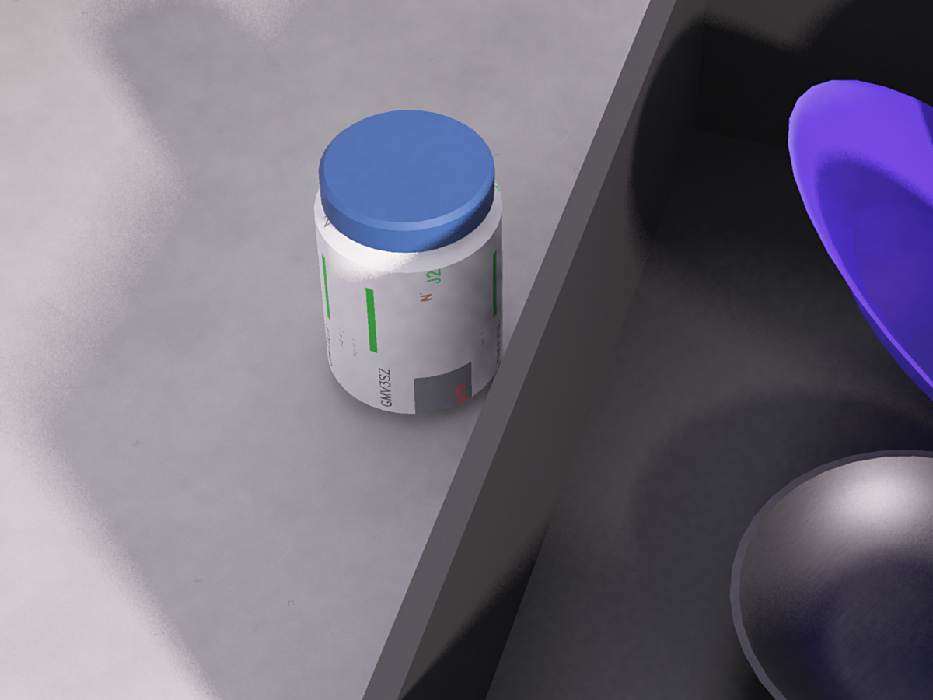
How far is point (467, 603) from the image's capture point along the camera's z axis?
633mm

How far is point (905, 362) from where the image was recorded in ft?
2.154

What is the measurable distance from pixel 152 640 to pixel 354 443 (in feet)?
0.364

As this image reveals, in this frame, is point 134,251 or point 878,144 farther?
point 134,251

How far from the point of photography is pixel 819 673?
0.702m

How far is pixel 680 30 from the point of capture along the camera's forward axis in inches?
31.28

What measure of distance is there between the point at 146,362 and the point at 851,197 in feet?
0.921

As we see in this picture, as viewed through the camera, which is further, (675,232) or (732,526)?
(675,232)

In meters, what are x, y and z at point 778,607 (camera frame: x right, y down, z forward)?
(0.107, 0.088, 0.712)

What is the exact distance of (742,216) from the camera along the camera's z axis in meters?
0.857

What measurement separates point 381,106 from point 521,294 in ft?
0.425

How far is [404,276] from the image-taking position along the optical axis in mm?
729

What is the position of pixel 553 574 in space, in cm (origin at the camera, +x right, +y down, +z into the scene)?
(3.1, 8.0, 73.7)

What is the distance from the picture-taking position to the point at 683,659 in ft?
2.336

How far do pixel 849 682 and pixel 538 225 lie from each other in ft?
0.817

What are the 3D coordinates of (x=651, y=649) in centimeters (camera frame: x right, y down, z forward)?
(6.4, 10.3, 71.5)

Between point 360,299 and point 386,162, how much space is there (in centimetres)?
5.0

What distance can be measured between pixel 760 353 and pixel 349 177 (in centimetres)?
18.3

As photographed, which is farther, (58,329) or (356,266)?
(58,329)

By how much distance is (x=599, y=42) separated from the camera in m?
0.938

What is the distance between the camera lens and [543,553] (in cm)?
74.3
